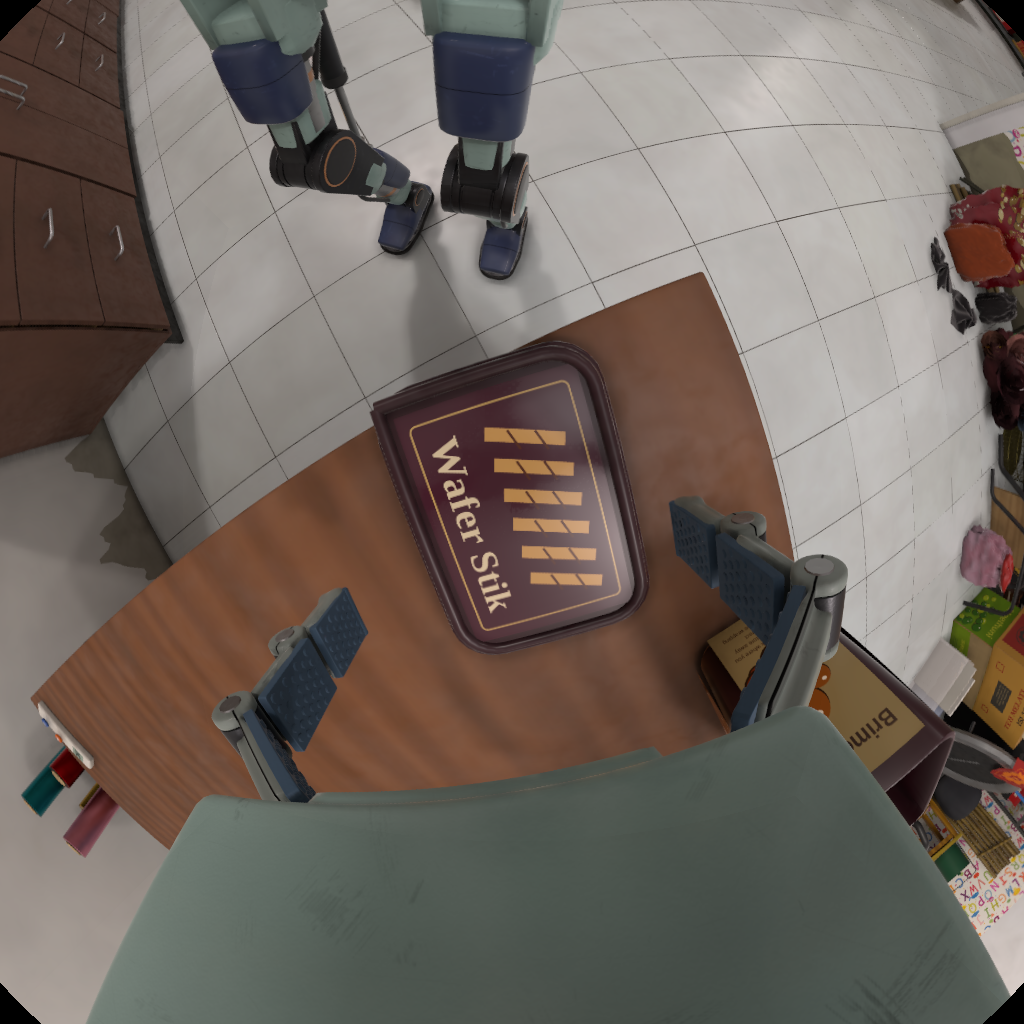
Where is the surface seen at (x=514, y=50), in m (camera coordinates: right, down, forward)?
(0.002, -0.355, 0.181)

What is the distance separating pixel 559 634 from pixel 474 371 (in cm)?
15.4

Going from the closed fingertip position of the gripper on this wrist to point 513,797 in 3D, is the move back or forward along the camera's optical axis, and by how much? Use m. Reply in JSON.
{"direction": "back", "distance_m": 0.128}

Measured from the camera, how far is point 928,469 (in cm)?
99.8

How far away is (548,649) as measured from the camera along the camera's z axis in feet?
0.873

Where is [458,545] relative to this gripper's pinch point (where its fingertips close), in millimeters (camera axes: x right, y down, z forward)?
(-28, -7, 56)

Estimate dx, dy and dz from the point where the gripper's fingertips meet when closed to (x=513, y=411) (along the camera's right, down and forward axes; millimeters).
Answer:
(2, -75, 36)

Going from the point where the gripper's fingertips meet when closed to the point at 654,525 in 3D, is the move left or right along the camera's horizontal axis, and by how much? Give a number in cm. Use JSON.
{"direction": "right", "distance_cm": 8.6}

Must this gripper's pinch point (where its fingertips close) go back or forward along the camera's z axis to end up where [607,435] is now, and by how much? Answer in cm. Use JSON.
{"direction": "forward", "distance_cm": 3.7}

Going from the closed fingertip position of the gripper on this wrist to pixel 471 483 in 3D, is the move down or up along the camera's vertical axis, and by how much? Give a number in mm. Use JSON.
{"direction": "up", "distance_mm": 40}

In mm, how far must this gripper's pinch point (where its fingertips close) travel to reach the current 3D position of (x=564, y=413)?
87

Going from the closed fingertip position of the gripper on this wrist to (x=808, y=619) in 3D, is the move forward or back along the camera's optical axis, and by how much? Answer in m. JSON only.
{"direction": "back", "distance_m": 0.092}

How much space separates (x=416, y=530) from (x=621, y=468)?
0.368 ft

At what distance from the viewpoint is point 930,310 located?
2.710 ft

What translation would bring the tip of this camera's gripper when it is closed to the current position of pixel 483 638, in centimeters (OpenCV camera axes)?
(-1.6, 5.1, 7.4)

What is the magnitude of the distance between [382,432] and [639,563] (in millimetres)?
155

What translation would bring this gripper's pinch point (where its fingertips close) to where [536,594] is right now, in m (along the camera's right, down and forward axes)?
(0.015, 0.022, 0.066)

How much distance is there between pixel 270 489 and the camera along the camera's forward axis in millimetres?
1008

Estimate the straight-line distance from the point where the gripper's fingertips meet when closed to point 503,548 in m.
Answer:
0.058

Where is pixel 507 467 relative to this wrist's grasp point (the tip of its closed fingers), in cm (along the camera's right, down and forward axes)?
(-0.1, -4.8, 4.4)
